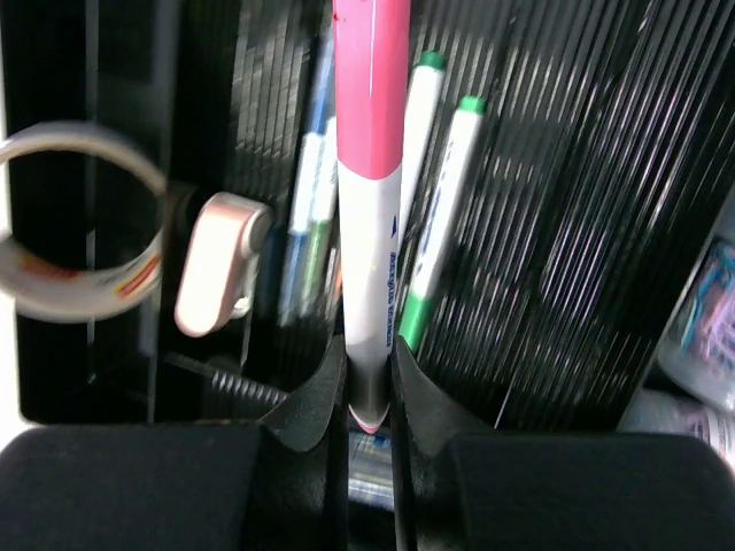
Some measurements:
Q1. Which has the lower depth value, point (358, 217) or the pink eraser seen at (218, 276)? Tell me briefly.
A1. Point (358, 217) is closer.

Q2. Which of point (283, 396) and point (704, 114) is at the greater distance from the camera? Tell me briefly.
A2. That would be point (283, 396).

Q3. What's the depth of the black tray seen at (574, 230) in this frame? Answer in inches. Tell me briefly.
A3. The black tray seen at (574, 230) sits about 7.8 inches away.

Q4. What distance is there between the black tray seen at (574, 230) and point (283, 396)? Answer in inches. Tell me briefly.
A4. approx 6.1 inches

